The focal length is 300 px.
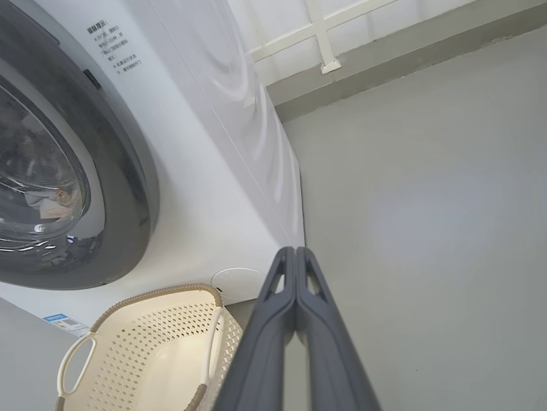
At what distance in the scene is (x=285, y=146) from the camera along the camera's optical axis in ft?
2.23

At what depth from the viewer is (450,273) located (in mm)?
449

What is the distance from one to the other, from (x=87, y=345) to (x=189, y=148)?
426mm

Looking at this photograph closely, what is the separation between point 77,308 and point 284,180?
49.1 centimetres

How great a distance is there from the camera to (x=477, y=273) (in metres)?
0.43

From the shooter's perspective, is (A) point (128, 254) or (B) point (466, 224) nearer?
(A) point (128, 254)

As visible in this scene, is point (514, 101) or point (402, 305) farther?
point (514, 101)

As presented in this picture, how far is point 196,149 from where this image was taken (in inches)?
13.57

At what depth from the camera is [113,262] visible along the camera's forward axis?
41.9 cm

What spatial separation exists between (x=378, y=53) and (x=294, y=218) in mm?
742

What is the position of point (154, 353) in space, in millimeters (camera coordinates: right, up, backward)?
(-240, -299, -594)

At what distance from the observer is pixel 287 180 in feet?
2.01

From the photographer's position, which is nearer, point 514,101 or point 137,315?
point 137,315

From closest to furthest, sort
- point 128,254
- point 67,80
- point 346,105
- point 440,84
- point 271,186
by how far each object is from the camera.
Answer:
point 67,80, point 128,254, point 271,186, point 440,84, point 346,105

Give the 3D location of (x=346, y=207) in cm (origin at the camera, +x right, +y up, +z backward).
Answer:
(16.5, -0.5, -65.6)

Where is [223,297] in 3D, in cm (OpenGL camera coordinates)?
(-9.5, -17.4, -55.7)

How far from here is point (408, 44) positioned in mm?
925

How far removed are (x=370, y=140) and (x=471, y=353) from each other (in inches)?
22.52

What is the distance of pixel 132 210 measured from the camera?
1.156 ft

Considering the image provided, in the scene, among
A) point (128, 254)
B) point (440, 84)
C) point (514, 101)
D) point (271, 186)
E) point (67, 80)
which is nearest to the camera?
point (67, 80)

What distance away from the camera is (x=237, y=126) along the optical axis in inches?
16.76

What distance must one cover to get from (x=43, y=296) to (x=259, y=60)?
2.971 ft

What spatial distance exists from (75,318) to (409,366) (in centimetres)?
65.5
